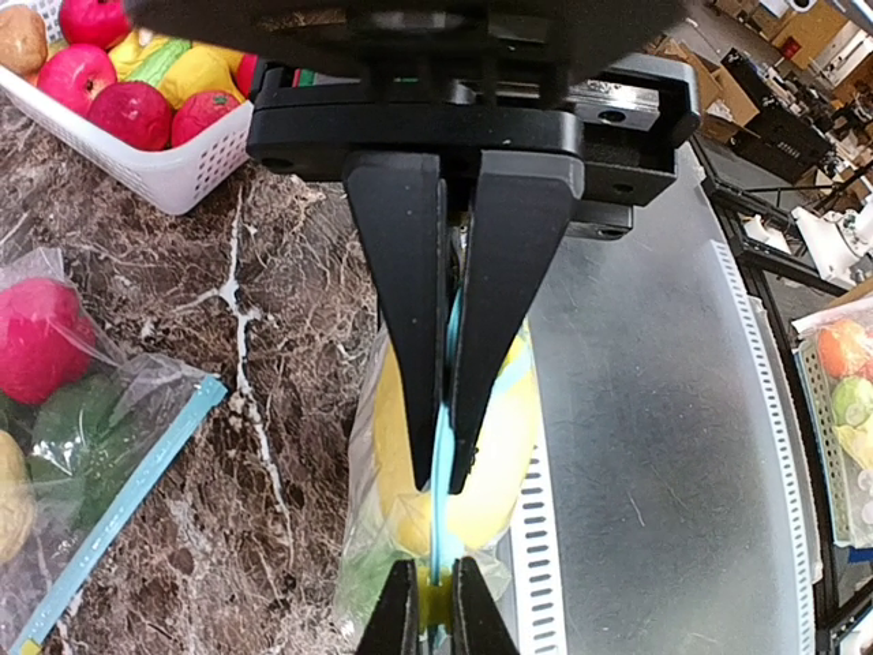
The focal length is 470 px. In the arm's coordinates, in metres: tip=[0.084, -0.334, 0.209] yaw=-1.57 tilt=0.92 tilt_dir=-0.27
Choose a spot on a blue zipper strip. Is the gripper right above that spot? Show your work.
Blue zipper strip: pixel (441, 530)
Where the gripper would land: (436, 577)
Error right in the image ≈ 0.000 m
Error up in the image ≈ 0.011 m
Image right, in the arm's axes = (cos(yaw), sin(yaw)) = (cos(-1.57), sin(-1.57)) = (0.001, -1.000)
Image up, in the arm's axes = (-sin(yaw), cos(yaw)) = (1.000, 0.001)
Move = error right × image right + error up × image up = 0.000 × (0.001, -1.000) + 0.011 × (1.000, 0.001) = (0.011, 0.000) m
Goal = tip + move = (0.084, -0.334) + (0.011, 0.000) = (0.095, -0.334) m
Distance to move = √(0.011² + 0.000²) = 0.011 m
Lined up (within 0.02 m)? 0.011 < 0.02, so yes
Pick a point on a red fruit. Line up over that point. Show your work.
Red fruit: pixel (33, 335)
Where the gripper would land: (436, 577)
Error right in the image ≈ -0.182 m
Error up in the image ≈ 0.093 m
Image right, in the arm's axes = (cos(yaw), sin(yaw)) = (cos(-1.57), sin(-1.57)) = (0.001, -1.000)
Image up, in the arm's axes = (-sin(yaw), cos(yaw)) = (1.000, 0.001)
Move = error right × image right + error up × image up = -0.182 × (0.001, -1.000) + 0.093 × (1.000, 0.001) = (0.093, 0.182) m
Goal = tip + move = (0.084, -0.334) + (0.093, 0.182) = (0.177, -0.152) m
Distance to move = √(0.093² + 0.182²) = 0.204 m
Lined up to begin with (within 0.02 m)? 0.204 ≥ 0.02, so no
